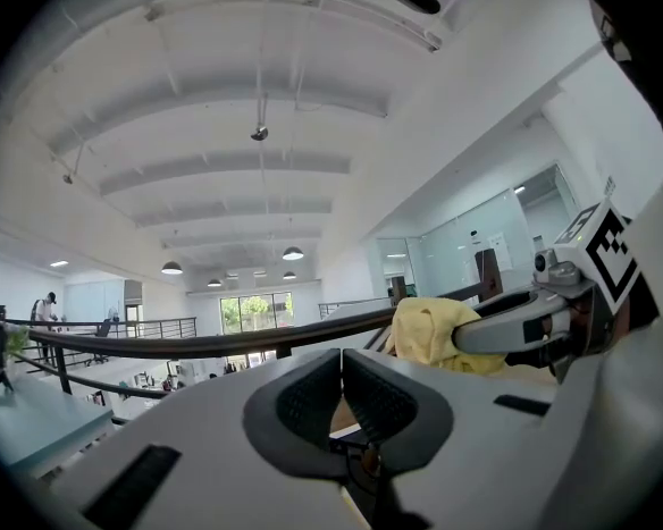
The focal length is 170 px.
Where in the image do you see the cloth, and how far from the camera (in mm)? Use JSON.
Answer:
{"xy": [429, 330], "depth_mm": 134}

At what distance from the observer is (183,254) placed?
4.662 meters

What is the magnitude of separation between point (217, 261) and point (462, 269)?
23.889 ft

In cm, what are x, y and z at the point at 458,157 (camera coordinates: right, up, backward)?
(117.4, 102.2, -121.7)

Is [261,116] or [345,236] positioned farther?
[345,236]

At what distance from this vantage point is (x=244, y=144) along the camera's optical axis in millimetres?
2406

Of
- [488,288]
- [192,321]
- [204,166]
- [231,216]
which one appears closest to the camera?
[488,288]

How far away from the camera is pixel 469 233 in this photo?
111.79 inches

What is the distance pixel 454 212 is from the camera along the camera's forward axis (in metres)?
3.036

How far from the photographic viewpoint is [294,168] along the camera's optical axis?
2.968 m

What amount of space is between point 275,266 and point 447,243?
5.283 m

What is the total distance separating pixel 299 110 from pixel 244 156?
1.515 meters

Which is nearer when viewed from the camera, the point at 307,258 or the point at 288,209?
the point at 288,209

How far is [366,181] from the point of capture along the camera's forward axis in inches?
111.30

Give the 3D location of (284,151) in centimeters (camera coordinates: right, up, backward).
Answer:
(-85.8, 203.5, -270.7)

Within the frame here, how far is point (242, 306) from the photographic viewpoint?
5.566 metres

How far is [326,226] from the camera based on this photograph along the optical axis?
17.346 feet

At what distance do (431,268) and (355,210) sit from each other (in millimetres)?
2396
